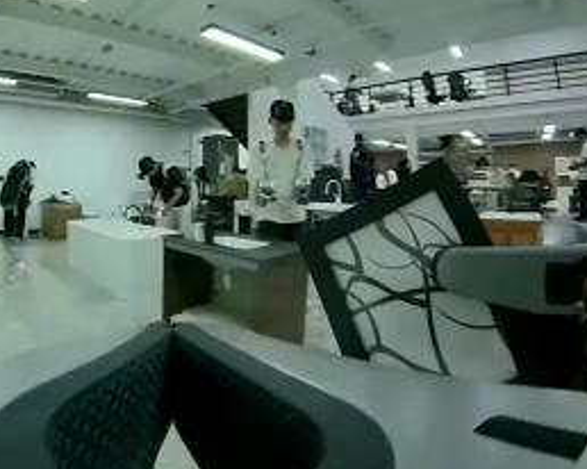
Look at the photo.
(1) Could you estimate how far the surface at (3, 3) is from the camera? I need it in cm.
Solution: Maybe 196.0 centimeters.
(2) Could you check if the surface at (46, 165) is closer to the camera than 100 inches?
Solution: No.
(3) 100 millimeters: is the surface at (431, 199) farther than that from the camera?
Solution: Yes.
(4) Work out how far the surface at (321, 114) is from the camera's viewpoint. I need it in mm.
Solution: Looks like 4804 millimeters.
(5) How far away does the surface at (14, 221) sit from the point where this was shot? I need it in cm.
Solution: Roughly 409.9 centimeters from the viewpoint.
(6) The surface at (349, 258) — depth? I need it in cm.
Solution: Estimated at 23.1 centimeters.
